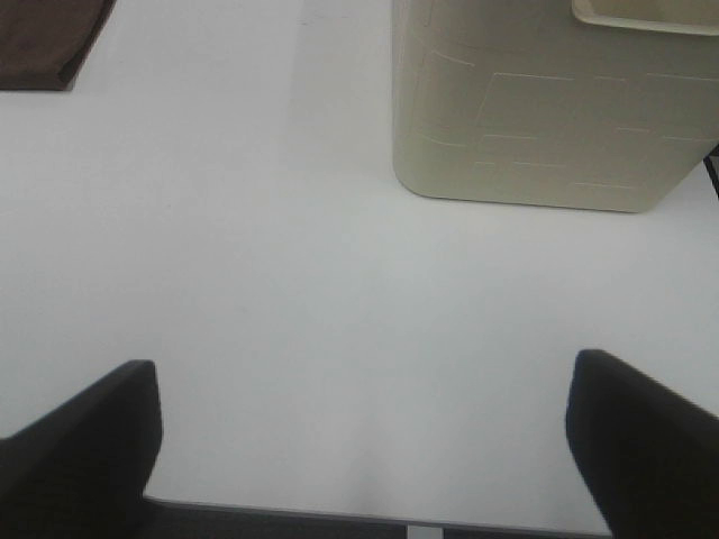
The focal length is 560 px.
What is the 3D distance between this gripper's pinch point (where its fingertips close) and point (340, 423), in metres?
0.22

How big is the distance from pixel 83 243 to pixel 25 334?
7.0 cm

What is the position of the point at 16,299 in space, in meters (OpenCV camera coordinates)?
(-0.216, 0.031, 0.357)

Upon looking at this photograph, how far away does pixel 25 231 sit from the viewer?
38.5cm

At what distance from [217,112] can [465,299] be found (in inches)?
9.91

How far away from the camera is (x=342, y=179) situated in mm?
434

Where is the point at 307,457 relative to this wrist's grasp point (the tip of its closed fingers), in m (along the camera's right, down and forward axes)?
(-0.030, 0.086, 0.198)

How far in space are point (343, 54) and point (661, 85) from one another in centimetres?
28.7

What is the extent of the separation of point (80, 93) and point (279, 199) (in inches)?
7.69

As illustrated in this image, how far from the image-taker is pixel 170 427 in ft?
1.05

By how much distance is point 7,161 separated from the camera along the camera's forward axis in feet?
1.37

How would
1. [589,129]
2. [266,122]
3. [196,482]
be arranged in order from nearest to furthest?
[196,482] < [589,129] < [266,122]

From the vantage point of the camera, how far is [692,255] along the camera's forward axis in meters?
0.42

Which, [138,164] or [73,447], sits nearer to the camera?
[73,447]

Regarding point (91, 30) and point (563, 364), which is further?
point (91, 30)

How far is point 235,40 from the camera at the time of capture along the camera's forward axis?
51.4 cm

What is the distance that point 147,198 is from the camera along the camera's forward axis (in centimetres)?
40.9

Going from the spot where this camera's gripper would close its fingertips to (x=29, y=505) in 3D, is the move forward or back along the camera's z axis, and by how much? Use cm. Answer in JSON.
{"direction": "back", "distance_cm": 4.5}

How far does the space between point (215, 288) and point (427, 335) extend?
14.3 cm

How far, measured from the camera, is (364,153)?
0.45 m

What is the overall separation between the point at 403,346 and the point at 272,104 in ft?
0.78

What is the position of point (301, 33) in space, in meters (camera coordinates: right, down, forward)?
(-0.054, -0.203, 0.528)

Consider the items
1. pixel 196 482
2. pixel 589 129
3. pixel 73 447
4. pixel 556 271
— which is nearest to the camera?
pixel 73 447

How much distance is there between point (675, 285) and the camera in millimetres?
402

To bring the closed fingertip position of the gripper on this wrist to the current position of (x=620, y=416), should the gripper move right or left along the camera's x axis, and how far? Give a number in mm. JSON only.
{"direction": "right", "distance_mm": 46}

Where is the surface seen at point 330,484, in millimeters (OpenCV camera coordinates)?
(-16, 129, 311)
